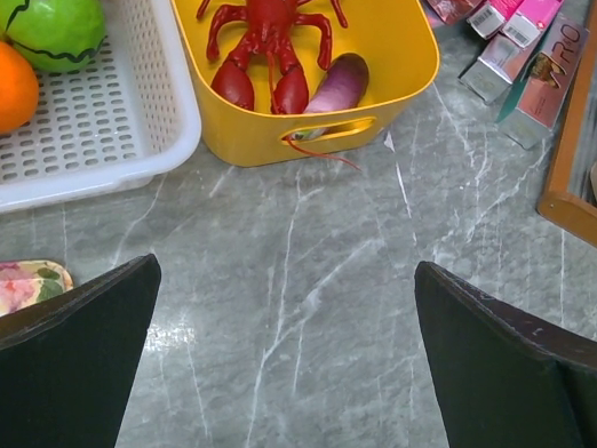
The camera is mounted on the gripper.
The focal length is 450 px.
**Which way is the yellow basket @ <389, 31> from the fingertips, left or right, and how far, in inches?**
3.3 inches right

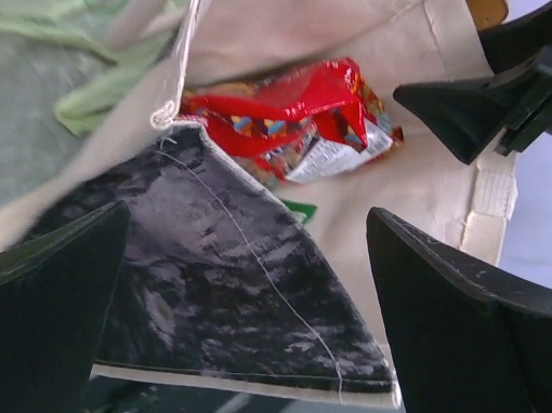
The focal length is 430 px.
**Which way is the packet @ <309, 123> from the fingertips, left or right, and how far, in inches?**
1.6 inches right

